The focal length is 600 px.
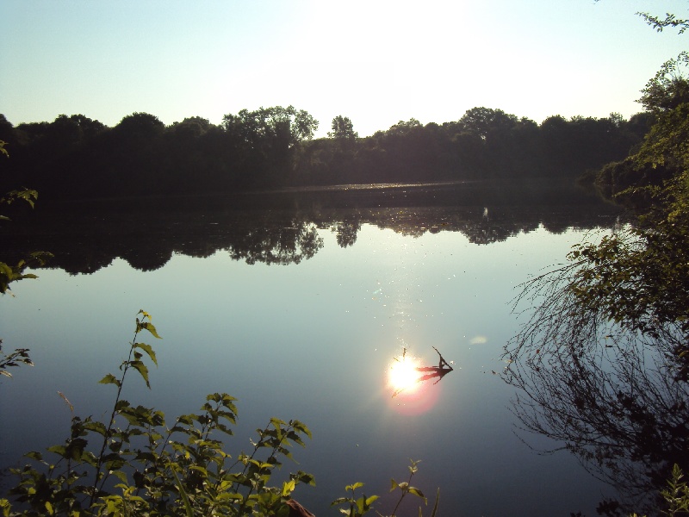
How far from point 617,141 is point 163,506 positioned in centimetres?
7945

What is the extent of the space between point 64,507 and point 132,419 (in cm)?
44

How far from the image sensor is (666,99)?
25.5ft

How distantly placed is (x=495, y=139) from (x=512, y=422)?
7310 cm

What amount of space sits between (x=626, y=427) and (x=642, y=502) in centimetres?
121

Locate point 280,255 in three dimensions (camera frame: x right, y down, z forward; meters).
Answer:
(-1.79, -0.08, 16.70)

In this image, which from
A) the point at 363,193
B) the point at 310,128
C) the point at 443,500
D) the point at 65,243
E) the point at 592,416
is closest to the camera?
the point at 443,500

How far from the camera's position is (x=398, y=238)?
19031 millimetres

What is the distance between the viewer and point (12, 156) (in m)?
45.8

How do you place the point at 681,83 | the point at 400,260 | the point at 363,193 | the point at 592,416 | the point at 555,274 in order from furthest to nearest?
1. the point at 363,193
2. the point at 400,260
3. the point at 555,274
4. the point at 681,83
5. the point at 592,416

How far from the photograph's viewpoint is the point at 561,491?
467cm

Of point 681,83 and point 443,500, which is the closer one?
point 443,500

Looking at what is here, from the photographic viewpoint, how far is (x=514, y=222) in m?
22.1

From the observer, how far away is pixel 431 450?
5301mm

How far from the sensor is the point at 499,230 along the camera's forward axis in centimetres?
1986

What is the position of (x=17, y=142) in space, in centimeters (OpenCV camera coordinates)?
(-2571, -911, 4716)

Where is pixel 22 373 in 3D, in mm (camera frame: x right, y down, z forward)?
(-4206, 1503, 7840)

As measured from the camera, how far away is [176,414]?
612cm

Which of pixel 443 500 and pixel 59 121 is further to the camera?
pixel 59 121

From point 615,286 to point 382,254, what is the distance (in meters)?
9.72

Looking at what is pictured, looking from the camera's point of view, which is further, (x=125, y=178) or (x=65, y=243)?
(x=125, y=178)

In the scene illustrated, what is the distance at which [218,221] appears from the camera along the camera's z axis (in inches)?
1049

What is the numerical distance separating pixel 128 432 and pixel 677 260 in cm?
532
